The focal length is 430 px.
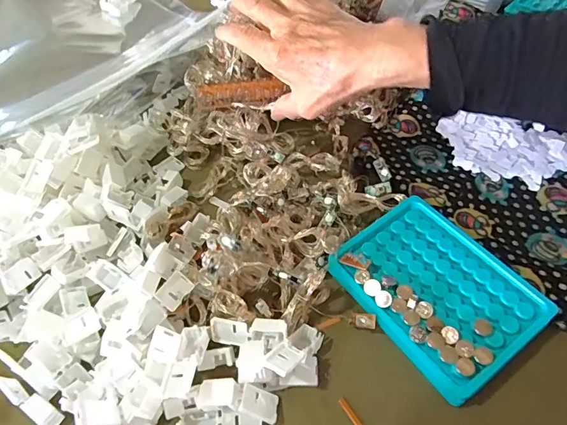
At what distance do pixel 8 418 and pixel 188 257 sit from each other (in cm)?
17.2

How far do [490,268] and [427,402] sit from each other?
10.7 centimetres

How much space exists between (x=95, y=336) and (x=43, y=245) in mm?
97

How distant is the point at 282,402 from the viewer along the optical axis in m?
0.30

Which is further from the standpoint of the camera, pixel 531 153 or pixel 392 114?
pixel 392 114

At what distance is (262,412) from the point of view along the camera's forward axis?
0.28 m

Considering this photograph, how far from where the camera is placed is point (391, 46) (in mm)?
306

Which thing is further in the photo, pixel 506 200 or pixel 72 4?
pixel 72 4

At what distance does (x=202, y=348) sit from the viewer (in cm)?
30.3

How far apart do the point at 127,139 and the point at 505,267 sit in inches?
13.83

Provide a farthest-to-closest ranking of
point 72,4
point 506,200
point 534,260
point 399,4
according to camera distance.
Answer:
point 72,4, point 399,4, point 506,200, point 534,260

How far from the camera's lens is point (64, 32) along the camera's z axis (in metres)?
0.59

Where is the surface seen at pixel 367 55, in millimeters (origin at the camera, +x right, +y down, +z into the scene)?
(61, -114, 312)

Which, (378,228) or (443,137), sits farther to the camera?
(443,137)

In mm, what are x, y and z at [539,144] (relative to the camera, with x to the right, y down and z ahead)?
(233, -62, 391)

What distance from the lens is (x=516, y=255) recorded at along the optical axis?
33.0cm

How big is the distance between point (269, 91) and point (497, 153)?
0.22 m

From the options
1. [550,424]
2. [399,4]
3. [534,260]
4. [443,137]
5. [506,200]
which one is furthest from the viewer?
[399,4]

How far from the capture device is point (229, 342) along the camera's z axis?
12.29 inches

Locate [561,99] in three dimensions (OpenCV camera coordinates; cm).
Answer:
(18.7, -7.6, 28.8)

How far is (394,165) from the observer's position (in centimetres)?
40.1

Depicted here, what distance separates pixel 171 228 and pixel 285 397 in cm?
17.4

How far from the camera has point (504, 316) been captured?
0.29 m
